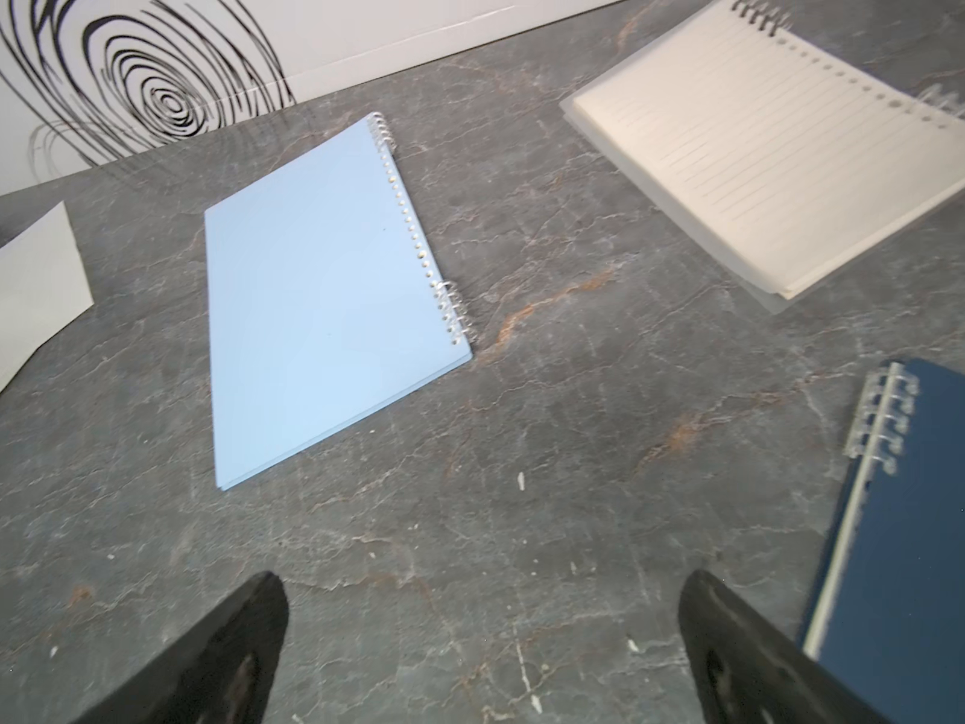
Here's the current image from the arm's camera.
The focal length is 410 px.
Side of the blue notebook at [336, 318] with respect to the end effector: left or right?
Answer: left
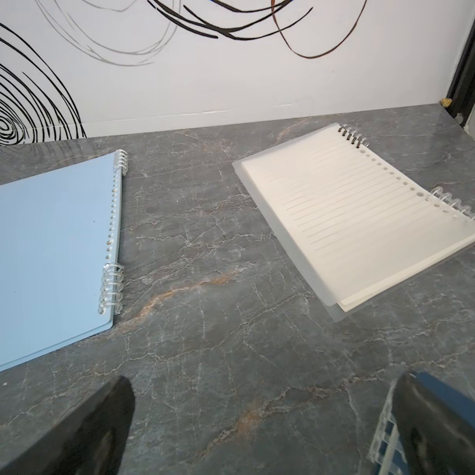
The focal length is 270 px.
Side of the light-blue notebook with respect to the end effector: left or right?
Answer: left
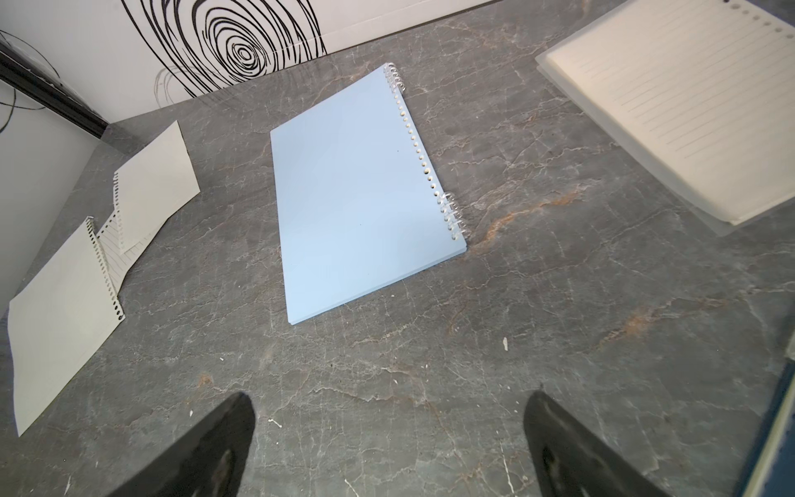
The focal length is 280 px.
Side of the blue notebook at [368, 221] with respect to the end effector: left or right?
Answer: left
